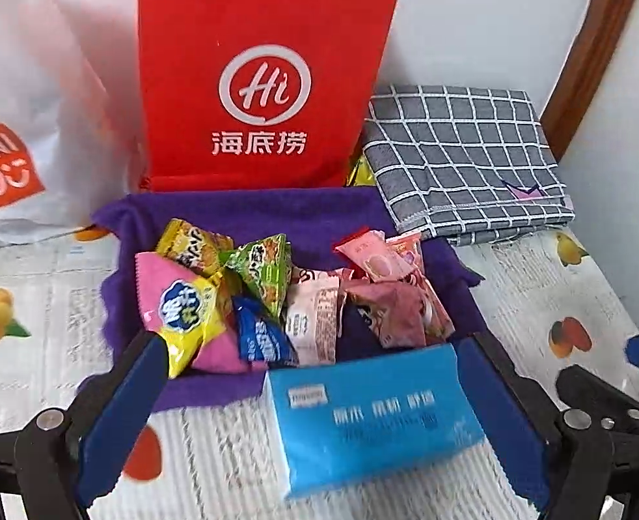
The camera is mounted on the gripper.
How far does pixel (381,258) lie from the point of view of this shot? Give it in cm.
approx. 37.6 cm
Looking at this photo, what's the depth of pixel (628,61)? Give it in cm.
approx. 47.6 cm
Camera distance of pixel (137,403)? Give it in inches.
approx. 3.6 in
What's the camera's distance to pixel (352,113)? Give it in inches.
approx. 15.4 in
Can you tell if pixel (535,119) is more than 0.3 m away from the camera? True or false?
true
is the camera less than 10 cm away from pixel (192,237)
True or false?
false
